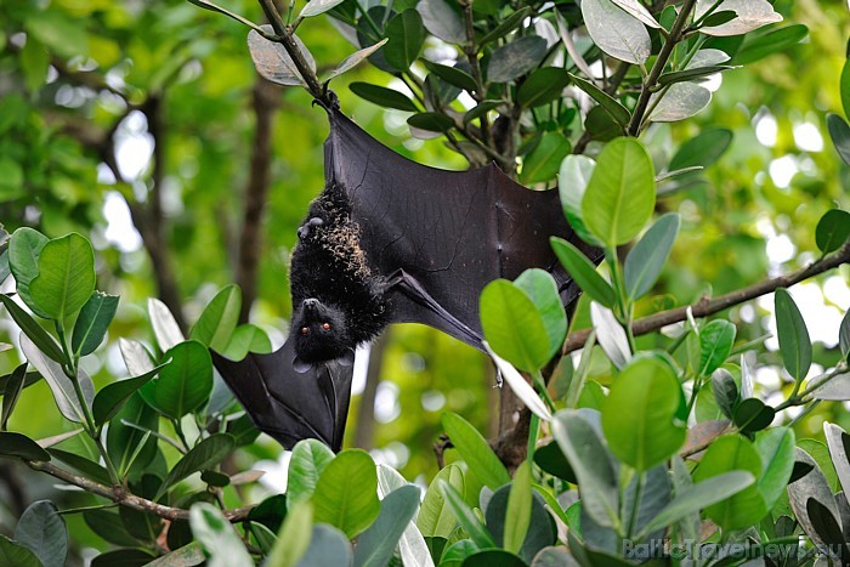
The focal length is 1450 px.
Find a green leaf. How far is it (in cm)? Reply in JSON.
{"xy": [698, 498], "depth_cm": 105.2}
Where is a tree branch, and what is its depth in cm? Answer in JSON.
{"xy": [721, 299], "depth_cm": 164.3}
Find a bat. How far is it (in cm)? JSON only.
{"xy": [389, 272], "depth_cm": 169.5}
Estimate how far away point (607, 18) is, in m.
1.326
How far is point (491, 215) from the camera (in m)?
1.627
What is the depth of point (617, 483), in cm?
107.2
